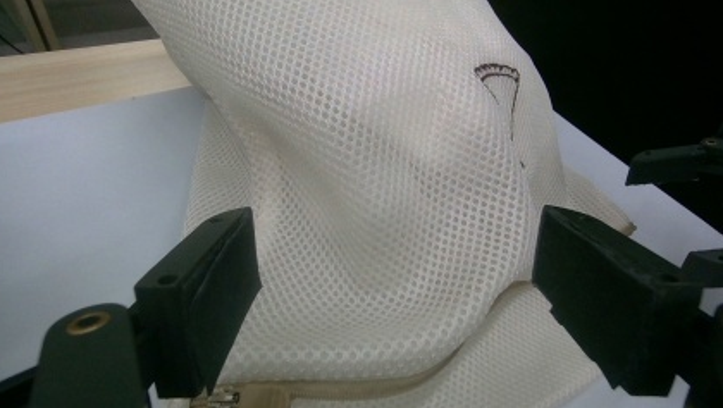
Operator: What's the camera's distance to the wooden strip at [71, 76]?
Robot: About 28.1 centimetres.
Operator: i need the depth for the spot at pixel [259, 395]
Robot: About 12.5 centimetres.
Operator: The wooden strip at [71, 76] is how far from the spot at pixel [50, 248]?
Robot: About 15.9 centimetres.
Operator: please estimate depth for the spot at pixel [276, 372]
Robot: About 12.9 centimetres.
Operator: What's the camera's distance to the spot at pixel [140, 209]?
Robot: About 22.0 centimetres.
Operator: Could you tell me how far apart the spot at pixel [515, 111] and the spot at pixel [457, 296] really are?
Robot: About 13.5 centimetres.
Operator: What's the camera's distance to the spot at pixel [104, 80]?
Robot: About 28.3 centimetres.
Operator: Give me the depth of the spot at pixel [457, 296].
Robot: About 16.1 centimetres.
